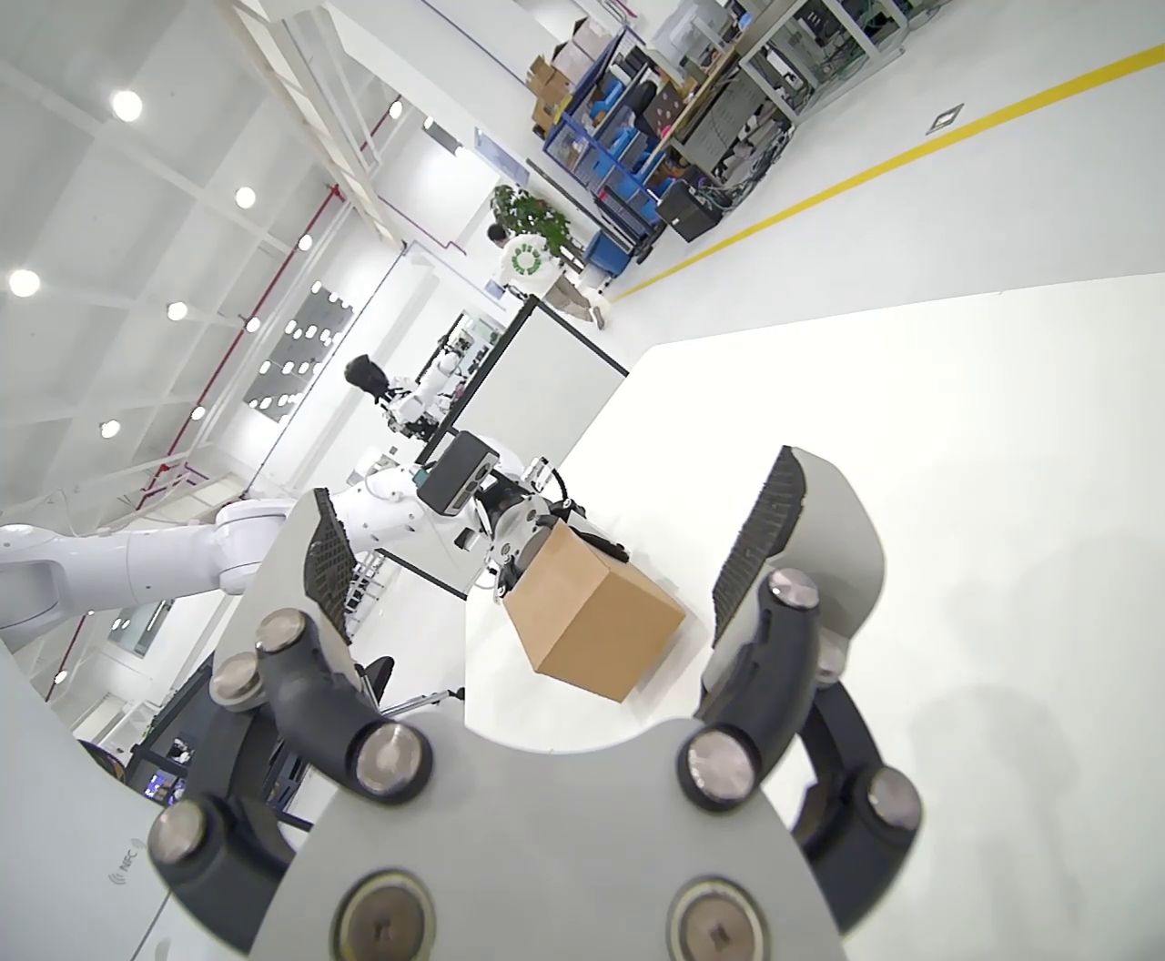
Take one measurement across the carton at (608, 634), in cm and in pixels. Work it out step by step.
Real size ≈ 12.4 cm
Opposite edges: (522, 578), (658, 666)
Apparent size = √((658 − 522)² + (666 − 578)²) = 162 px
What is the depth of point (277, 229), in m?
4.76
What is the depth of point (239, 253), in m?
4.42
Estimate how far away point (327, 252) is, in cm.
511.0
